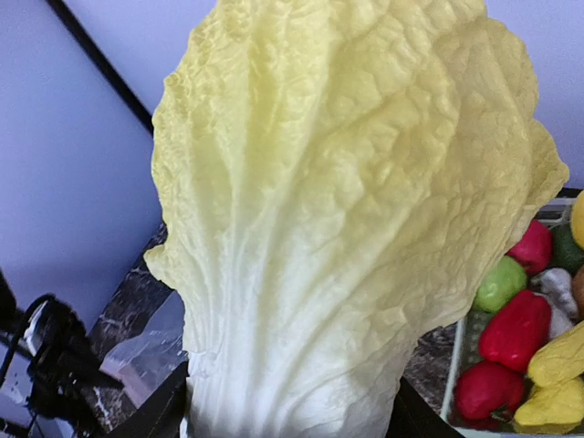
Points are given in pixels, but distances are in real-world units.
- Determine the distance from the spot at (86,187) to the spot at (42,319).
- 63.8 cm
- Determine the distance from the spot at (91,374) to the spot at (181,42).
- 62.5 cm
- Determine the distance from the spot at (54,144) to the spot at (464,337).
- 94.3 cm
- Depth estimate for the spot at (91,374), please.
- 27.6 cm
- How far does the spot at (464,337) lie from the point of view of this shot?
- 28.2 cm
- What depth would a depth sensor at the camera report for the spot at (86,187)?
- 74.3 cm
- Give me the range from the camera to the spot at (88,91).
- 71.1 cm
